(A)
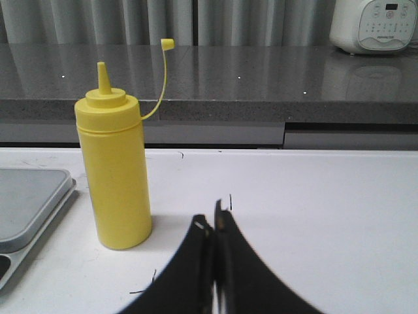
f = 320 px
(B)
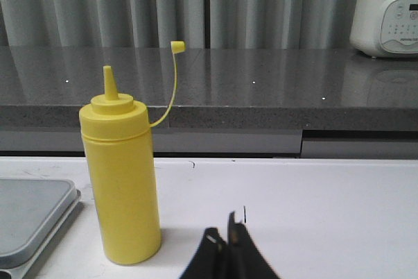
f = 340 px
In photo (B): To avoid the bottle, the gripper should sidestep right.
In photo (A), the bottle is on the left.
